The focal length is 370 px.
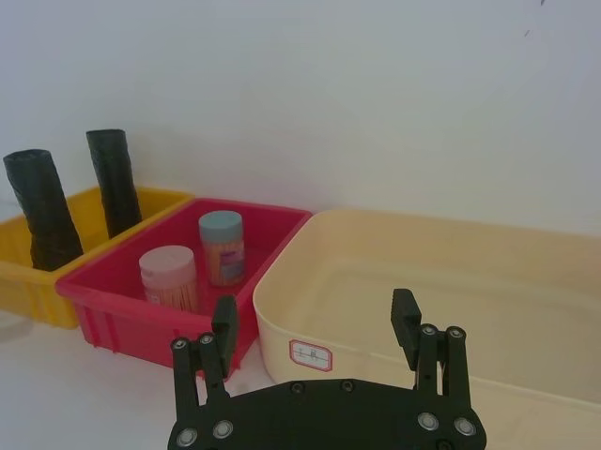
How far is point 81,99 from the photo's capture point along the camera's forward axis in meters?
0.54

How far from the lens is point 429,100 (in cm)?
39.3

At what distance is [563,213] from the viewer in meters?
0.40

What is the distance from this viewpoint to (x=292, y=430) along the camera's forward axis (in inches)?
4.06

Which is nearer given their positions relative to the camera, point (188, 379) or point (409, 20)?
point (188, 379)

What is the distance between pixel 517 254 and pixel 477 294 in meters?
0.06

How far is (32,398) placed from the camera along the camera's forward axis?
30.4 cm

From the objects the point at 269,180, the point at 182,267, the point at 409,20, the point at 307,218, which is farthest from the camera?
the point at 269,180

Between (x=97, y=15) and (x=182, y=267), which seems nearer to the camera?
(x=182, y=267)

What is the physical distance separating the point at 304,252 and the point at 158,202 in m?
0.26

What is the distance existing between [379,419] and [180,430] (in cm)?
5.7

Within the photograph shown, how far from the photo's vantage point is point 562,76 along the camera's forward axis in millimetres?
347

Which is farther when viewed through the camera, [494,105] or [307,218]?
[307,218]

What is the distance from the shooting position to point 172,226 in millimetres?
466

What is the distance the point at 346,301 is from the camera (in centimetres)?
41.8

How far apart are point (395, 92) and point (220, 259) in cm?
26.8

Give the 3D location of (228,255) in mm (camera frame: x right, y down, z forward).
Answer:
(-83, 34, 419)

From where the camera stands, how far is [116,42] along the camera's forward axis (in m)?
0.48

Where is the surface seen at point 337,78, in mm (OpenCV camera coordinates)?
(40, -165, 413)

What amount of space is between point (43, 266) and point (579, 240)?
0.59 metres

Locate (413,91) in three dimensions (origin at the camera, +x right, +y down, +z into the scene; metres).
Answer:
(0.119, -0.144, 0.394)

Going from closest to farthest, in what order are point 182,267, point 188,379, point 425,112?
point 188,379 < point 182,267 < point 425,112

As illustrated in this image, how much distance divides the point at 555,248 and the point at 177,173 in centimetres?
49.1
